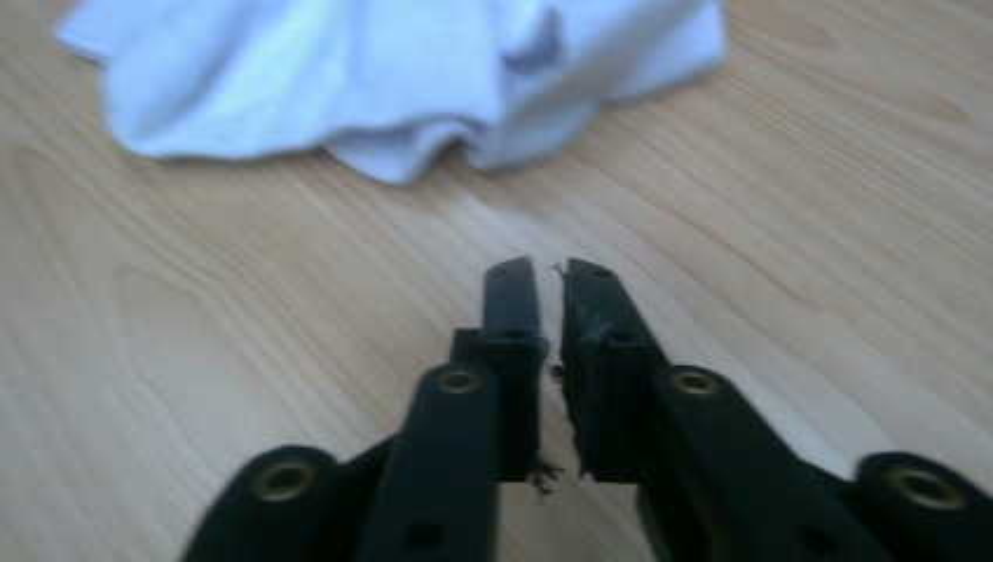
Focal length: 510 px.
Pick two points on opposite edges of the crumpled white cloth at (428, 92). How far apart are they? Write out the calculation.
Real span ≈ 17.9 cm
Edge pixels: (104, 92), (652, 92)
Span in pixels = 652 − 104 = 548 px
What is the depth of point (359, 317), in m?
0.139
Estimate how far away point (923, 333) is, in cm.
14.0
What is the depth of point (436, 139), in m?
0.148
